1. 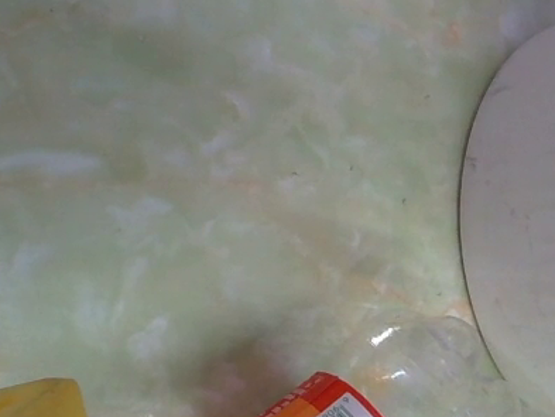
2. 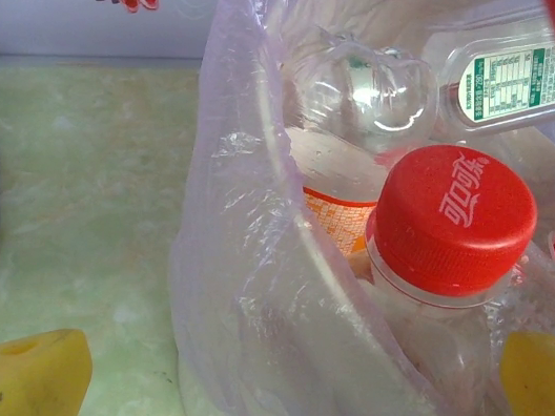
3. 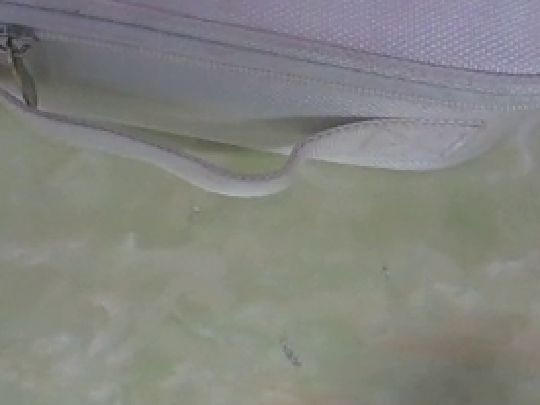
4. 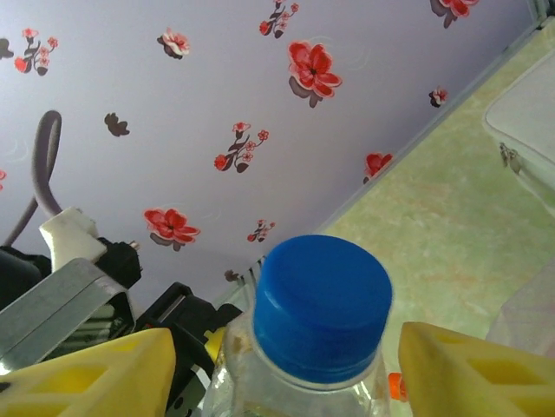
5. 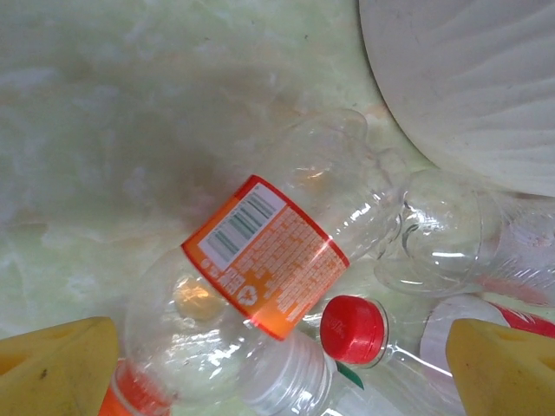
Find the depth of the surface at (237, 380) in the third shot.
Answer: 266 millimeters
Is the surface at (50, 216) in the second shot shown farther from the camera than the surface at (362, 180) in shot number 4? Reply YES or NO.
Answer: NO
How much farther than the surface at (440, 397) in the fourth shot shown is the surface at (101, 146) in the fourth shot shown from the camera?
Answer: 496 millimeters
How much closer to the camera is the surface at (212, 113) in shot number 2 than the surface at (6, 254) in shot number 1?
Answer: 61 millimeters
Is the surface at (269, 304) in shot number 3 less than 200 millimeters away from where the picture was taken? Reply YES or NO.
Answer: NO
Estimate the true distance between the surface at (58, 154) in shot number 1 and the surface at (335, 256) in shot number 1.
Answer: 101 millimeters
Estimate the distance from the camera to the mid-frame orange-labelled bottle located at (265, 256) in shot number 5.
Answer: 119 millimeters
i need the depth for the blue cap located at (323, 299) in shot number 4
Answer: 68 millimeters
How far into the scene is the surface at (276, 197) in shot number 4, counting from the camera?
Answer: 708 millimeters
